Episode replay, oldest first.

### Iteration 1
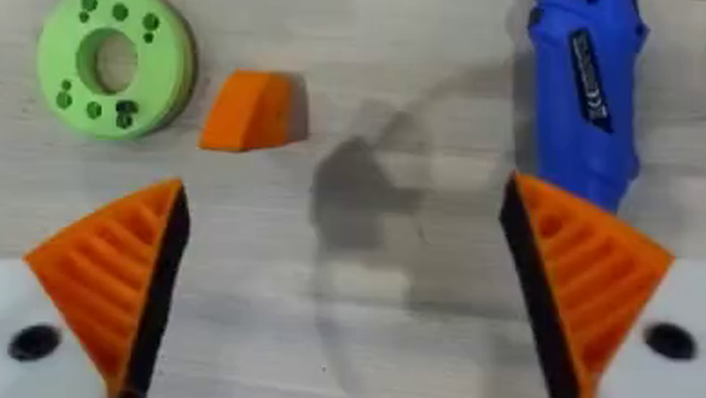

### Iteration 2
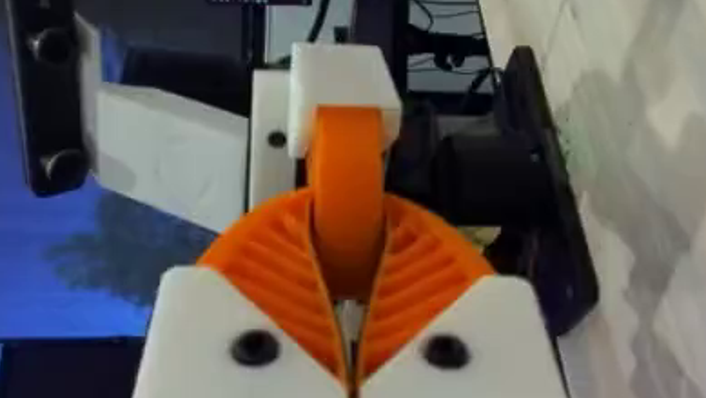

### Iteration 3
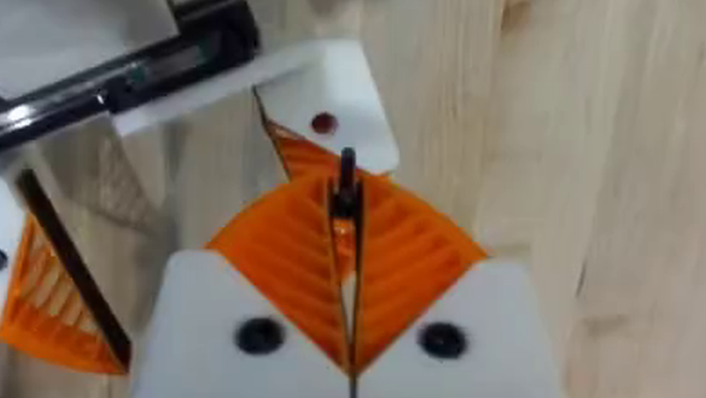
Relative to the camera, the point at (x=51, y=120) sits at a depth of 204 mm.
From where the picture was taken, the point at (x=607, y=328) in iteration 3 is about 509 mm away.
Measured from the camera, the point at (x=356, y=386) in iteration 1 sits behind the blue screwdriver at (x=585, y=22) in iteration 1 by 78 mm.
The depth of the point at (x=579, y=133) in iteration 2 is 407 mm.
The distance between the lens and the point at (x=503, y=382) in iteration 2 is 131 mm.
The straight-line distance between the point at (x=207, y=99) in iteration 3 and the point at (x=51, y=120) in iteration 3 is 49 mm.
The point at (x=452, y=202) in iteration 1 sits 367 mm from the camera.
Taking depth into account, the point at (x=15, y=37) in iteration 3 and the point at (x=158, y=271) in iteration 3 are 286 mm apart.
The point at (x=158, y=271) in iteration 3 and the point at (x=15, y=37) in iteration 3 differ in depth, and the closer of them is the point at (x=15, y=37) in iteration 3.
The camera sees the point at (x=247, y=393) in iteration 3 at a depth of 126 mm.
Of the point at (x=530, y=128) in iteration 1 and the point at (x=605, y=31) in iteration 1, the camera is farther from the point at (x=530, y=128) in iteration 1.
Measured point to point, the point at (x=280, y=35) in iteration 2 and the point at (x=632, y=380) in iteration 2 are 2399 mm apart.
